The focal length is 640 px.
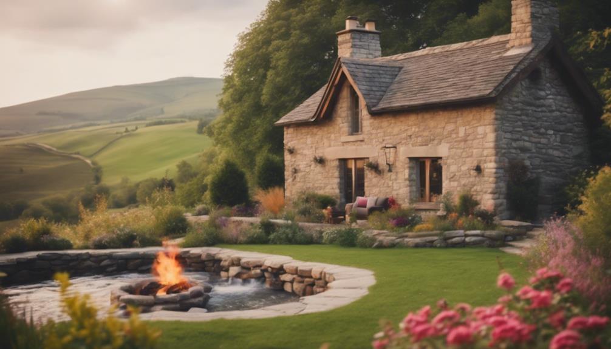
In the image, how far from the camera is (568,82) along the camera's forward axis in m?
19.4

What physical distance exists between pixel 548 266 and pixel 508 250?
6046 millimetres

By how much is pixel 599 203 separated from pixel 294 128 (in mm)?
14771

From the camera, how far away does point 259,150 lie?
1235 inches

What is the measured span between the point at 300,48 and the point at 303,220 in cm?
1220

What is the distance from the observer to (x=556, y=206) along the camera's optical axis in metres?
18.7

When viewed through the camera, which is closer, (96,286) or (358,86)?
(96,286)

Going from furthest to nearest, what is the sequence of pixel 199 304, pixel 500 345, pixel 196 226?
1. pixel 196 226
2. pixel 199 304
3. pixel 500 345

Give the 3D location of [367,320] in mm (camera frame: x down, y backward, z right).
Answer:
(1843, -8055, 784)

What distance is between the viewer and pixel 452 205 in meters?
18.0

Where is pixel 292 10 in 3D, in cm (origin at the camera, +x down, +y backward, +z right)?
(-815, -3181, -65)

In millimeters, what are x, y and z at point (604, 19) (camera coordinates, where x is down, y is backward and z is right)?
(-5889, -24234, 11307)

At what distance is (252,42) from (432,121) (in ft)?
51.9

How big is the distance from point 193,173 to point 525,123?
34219mm

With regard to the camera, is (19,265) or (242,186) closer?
(19,265)

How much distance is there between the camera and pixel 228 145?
111 ft

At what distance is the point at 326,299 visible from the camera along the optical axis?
9.48 m

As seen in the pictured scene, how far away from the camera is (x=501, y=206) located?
17469mm

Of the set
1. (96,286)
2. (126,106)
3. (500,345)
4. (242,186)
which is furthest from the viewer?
(126,106)

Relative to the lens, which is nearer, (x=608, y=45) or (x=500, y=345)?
(x=500, y=345)

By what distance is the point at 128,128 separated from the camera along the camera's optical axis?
63.9 meters

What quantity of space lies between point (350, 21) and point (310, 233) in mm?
10286

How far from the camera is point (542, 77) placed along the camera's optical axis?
18.6m
